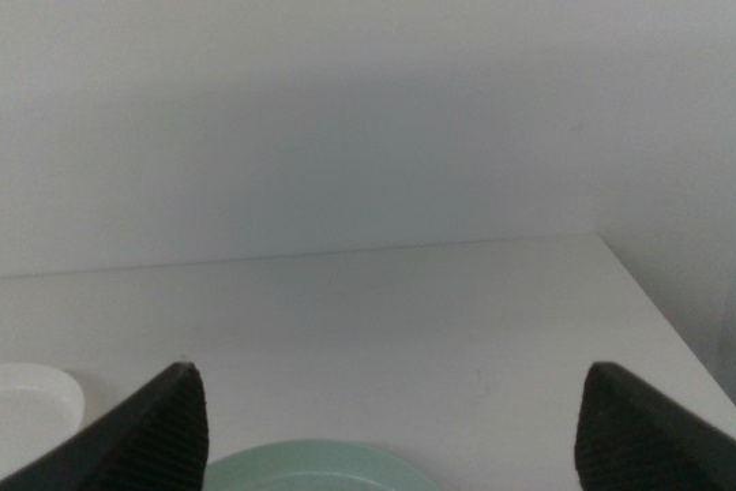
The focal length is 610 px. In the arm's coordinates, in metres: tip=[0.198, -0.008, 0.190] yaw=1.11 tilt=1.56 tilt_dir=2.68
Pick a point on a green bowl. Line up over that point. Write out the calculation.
Green bowl: pixel (312, 468)
Where the gripper would land: below the picture
Error right in the picture ≈ -0.050 m
Error up in the picture ≈ 0.188 m
Picture right, in the arm's axes = (cos(yaw), sin(yaw)) = (cos(1.11), sin(1.11)) = (0.445, 0.896)
Picture up, in the arm's axes = (-sin(yaw), cos(yaw)) = (-0.896, 0.445)
Move = error right · picture right + error up · picture up = -0.050 · (0.445, 0.896) + 0.188 · (-0.896, 0.445) = (-0.191, 0.039) m
New position = tip + move = (0.198, -0.008) + (-0.191, 0.039) = (0.007, 0.031) m
Distance to move = √((-0.191)² + 0.039²) = 0.195 m
Lined up to begin with (within 0.02 m)? 0.195 ≥ 0.02, so no
